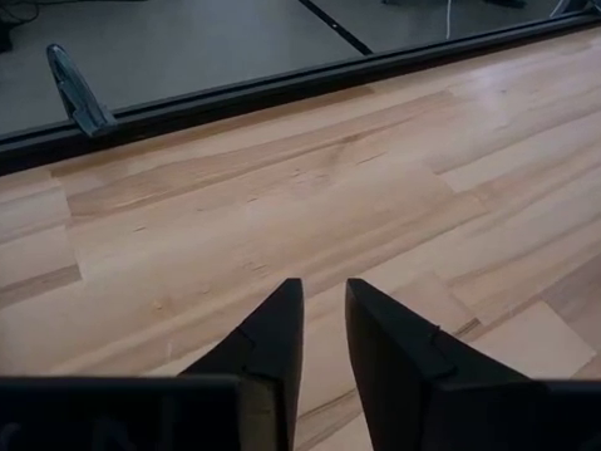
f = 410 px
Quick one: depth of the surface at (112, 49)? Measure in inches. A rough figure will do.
83in.
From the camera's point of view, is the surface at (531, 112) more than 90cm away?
No.
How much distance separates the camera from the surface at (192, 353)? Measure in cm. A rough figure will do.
22cm.
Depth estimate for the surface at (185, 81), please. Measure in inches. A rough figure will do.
79in.
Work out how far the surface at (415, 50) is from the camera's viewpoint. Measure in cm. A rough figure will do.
45cm.
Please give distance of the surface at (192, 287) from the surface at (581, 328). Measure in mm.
246mm.
